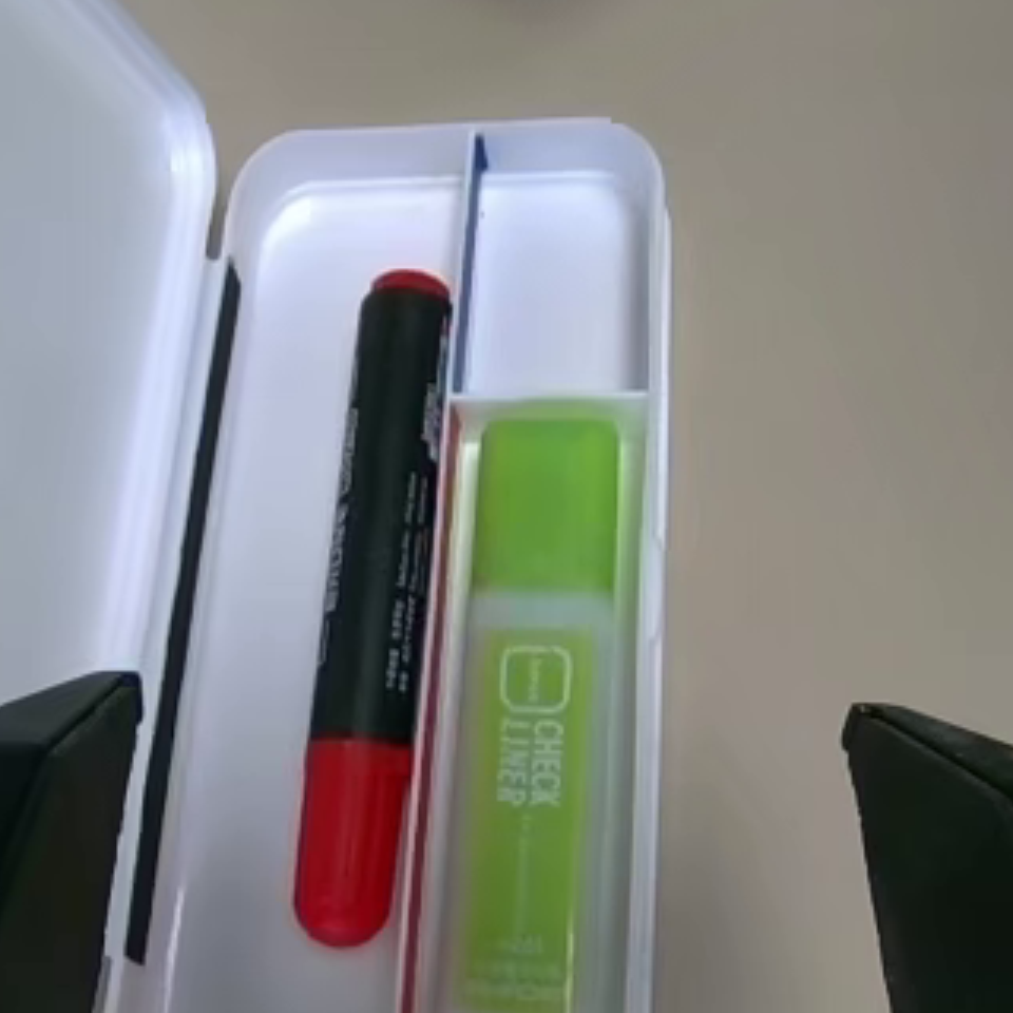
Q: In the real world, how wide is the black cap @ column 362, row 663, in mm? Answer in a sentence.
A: Measured across, the black cap @ column 362, row 663 comes to 18 millimeters.
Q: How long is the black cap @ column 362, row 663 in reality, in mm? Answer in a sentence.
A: The maximum extent of the black cap @ column 362, row 663 is roughly 124 millimeters.
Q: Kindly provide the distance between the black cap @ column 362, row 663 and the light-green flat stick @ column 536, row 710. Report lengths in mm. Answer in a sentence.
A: The distance from the black cap @ column 362, row 663 to the light-green flat stick @ column 536, row 710 is 31 millimeters.
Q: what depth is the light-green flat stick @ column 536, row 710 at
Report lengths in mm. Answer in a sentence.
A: The camera's distance to the light-green flat stick @ column 536, row 710 comes out to 207 millimeters.
